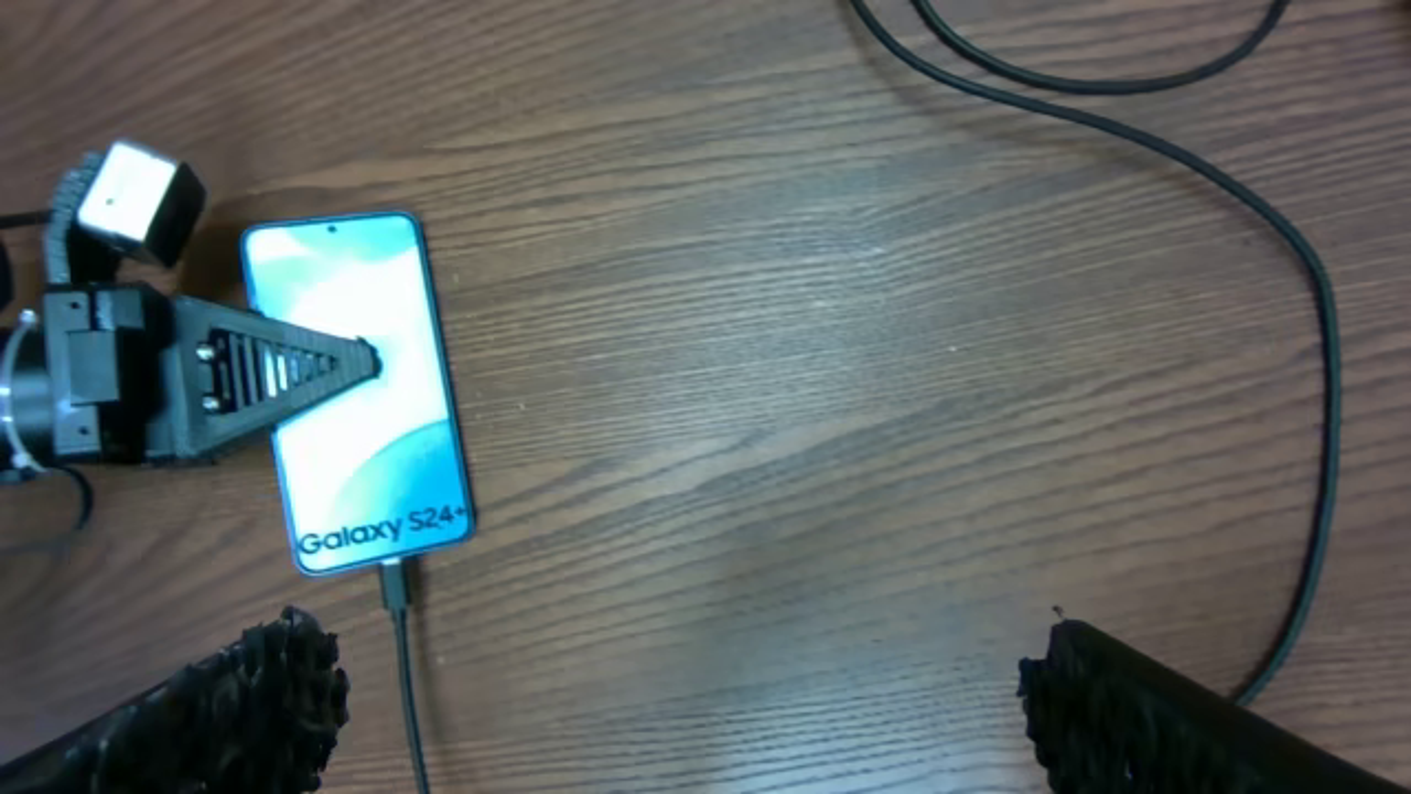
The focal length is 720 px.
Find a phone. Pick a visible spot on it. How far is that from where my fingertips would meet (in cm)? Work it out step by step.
Where the fingertips would meet: pixel (697, 657), depth ≈ 9.5 cm
Phone: pixel (375, 484), depth ≈ 32.3 cm
Ahead = object depth − fingertip depth = 32.3 − 9.5 = 22.8 cm
Right of the fingertips ≈ -14.6 cm
Down from the fingertips ≈ 0.6 cm
Straight-line distance = √(ahead² + right² + down²) = √(22.8² + (-14.6)² + 0.6²) = 27.1 cm
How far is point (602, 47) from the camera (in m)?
0.336
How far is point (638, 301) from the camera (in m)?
0.330
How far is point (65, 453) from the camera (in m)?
0.256
